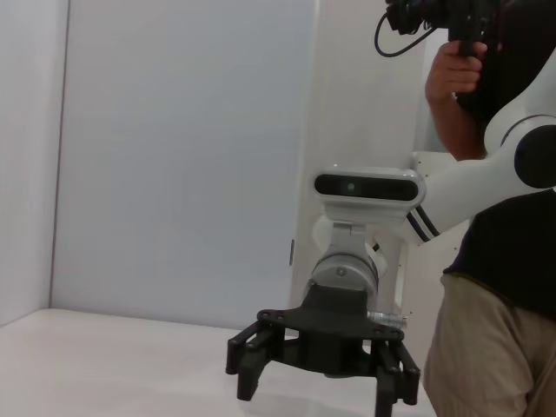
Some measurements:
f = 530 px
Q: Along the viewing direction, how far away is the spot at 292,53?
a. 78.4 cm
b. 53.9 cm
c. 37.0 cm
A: a
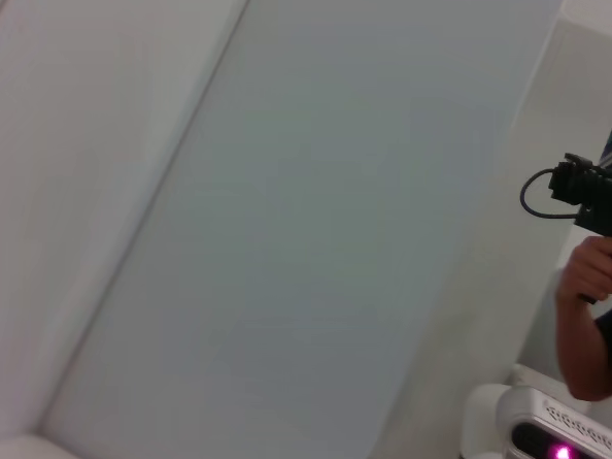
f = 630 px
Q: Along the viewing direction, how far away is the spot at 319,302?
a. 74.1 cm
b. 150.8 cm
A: a
